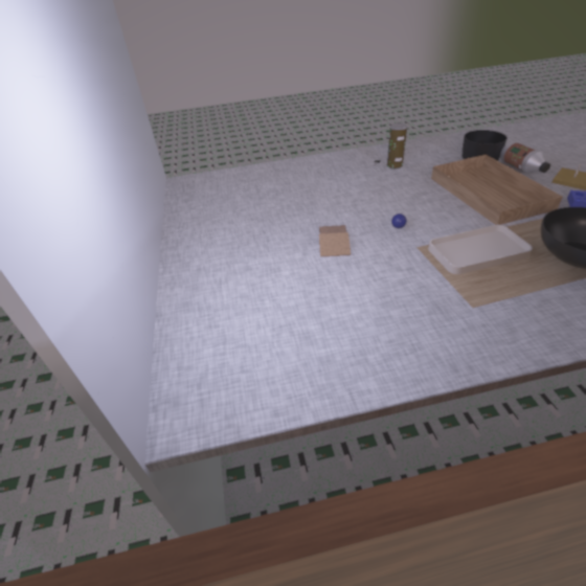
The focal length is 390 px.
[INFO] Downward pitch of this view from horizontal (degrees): 41
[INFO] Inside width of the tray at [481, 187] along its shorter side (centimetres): 18.5
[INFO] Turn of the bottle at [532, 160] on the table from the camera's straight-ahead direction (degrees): 18
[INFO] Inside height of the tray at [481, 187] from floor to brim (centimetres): 3.9
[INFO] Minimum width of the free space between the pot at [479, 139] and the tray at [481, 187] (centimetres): 1.9
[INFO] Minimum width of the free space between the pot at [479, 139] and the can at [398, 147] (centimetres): 20.2
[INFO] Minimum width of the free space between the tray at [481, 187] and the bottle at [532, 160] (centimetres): 5.9
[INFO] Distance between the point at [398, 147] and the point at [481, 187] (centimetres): 28.6
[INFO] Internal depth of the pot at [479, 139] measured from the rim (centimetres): 6.5
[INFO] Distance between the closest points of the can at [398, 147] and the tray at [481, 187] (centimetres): 11.6
